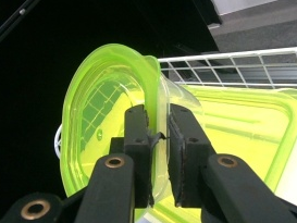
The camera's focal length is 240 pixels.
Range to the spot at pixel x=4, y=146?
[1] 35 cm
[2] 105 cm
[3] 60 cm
2
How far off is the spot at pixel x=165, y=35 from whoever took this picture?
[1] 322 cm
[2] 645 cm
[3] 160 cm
3
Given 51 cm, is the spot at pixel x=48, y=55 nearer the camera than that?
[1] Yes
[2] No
2
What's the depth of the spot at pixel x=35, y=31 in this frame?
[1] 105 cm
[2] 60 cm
1
